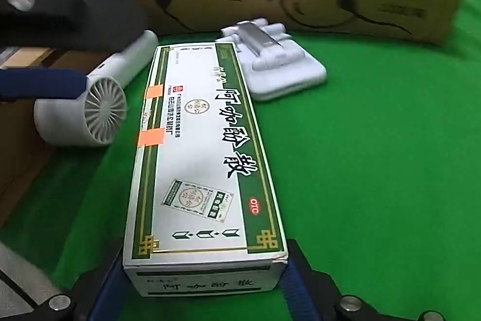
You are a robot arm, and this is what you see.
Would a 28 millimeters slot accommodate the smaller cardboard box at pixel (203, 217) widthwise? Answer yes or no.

No

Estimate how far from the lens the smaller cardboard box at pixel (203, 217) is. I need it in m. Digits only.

0.112

